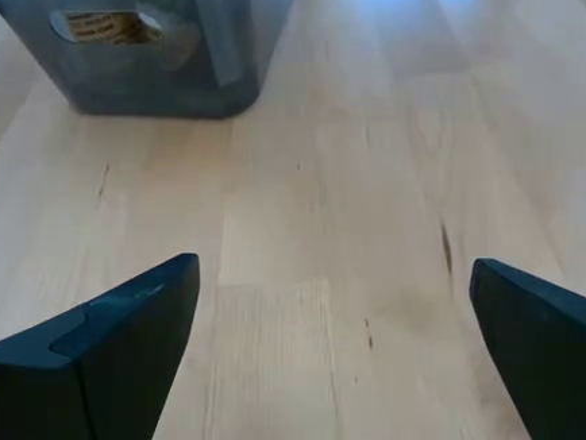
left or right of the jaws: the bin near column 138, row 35 left
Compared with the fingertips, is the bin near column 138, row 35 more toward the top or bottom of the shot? top
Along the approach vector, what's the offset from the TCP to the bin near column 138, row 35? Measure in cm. 13.6 cm
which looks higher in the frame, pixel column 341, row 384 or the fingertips the fingertips
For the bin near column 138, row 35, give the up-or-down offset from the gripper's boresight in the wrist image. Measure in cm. 5.9 cm up
